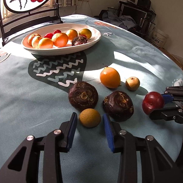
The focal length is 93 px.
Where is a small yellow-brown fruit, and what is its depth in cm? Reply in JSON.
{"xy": [90, 118], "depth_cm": 11.2}
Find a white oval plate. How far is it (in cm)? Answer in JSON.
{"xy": [89, 45], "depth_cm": 20.4}
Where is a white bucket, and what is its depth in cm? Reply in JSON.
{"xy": [158, 37], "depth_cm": 87.1}
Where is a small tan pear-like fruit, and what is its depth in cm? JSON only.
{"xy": [132, 83], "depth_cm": 15.6}
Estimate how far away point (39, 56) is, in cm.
20.7
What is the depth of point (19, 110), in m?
0.120
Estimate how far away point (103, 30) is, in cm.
35.6
